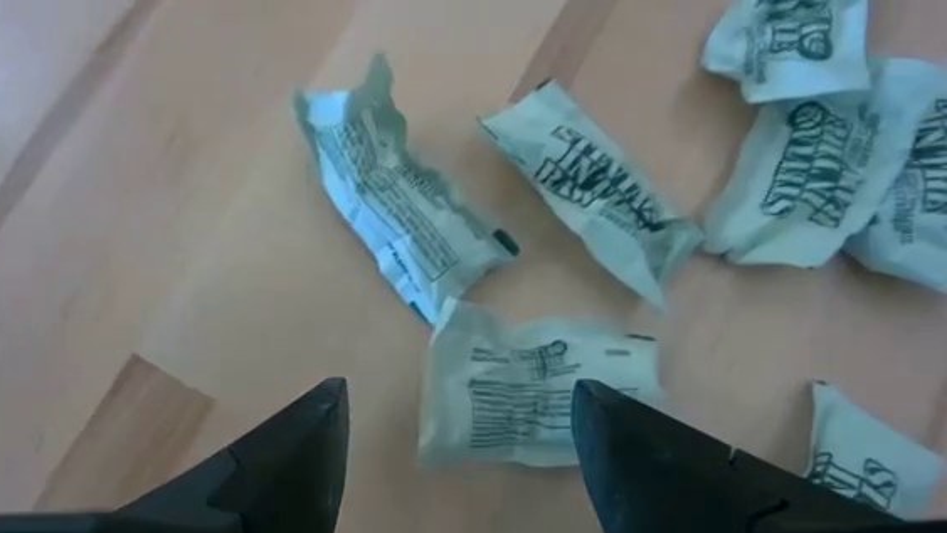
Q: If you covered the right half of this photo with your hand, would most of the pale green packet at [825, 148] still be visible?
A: No.
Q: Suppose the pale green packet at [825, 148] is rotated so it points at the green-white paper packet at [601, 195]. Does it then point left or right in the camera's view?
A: Left.
